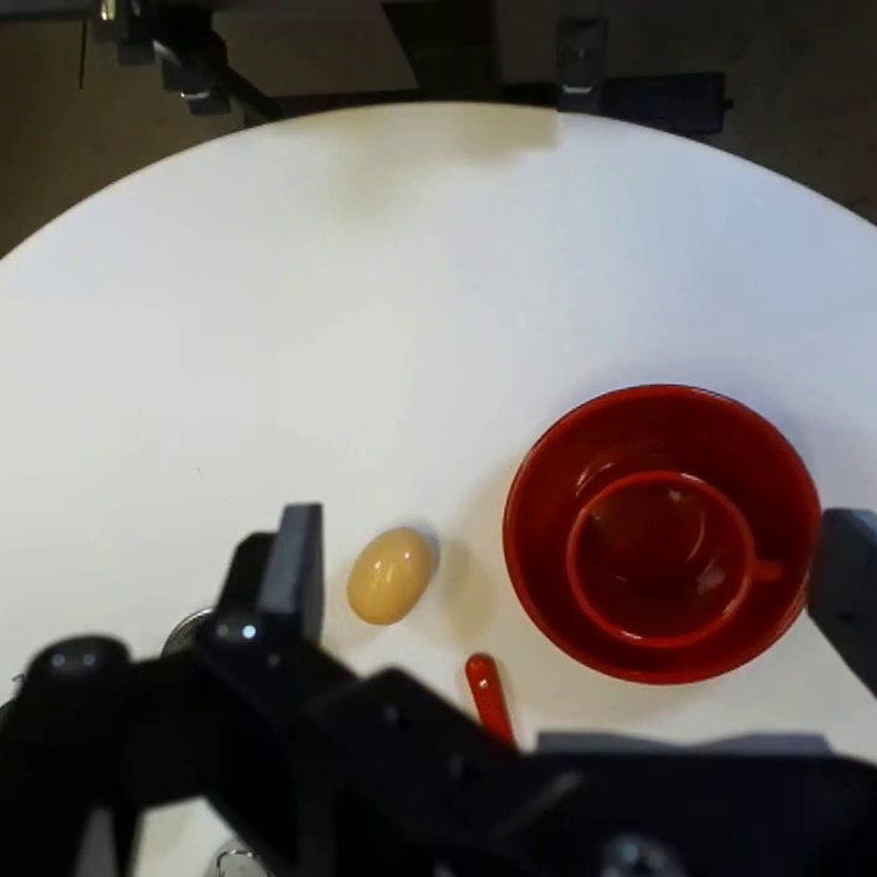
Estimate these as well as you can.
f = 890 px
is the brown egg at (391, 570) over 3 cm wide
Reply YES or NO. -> YES
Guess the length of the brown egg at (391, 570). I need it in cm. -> 6.2
